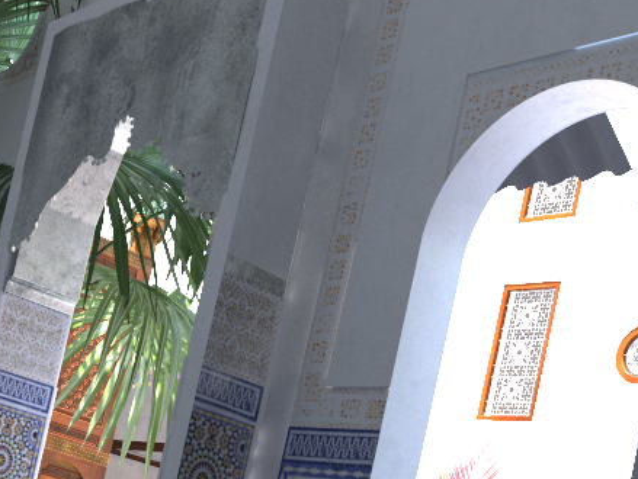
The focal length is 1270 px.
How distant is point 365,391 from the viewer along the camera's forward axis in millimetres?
3177

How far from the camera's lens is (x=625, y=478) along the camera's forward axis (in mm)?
7972

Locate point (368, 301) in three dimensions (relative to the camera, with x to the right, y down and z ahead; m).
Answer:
(0.12, 0.16, 3.28)

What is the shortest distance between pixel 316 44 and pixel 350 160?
359mm

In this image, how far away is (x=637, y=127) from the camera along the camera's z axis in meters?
8.97

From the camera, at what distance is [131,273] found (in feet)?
23.6

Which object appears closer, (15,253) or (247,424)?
(247,424)

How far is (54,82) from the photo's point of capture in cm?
426

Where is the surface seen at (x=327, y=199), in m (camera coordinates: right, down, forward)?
(0.02, -0.10, 3.56)

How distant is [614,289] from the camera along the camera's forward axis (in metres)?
8.60

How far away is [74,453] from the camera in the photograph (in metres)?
6.79

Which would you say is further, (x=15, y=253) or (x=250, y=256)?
(x=15, y=253)

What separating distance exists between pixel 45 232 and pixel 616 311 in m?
5.13

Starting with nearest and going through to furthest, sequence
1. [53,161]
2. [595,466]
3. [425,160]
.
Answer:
[425,160] < [53,161] < [595,466]

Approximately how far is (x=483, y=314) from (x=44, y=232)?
5507 millimetres

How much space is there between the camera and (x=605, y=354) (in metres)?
8.44

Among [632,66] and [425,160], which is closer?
[632,66]

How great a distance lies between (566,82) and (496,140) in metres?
0.21

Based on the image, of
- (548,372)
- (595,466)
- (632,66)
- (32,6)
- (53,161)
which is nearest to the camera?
(632,66)

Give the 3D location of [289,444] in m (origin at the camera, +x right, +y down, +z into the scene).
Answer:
(-0.07, 0.52, 3.30)

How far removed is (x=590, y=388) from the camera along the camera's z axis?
843cm

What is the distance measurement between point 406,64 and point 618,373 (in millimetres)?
5268

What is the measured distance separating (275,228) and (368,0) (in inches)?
26.8
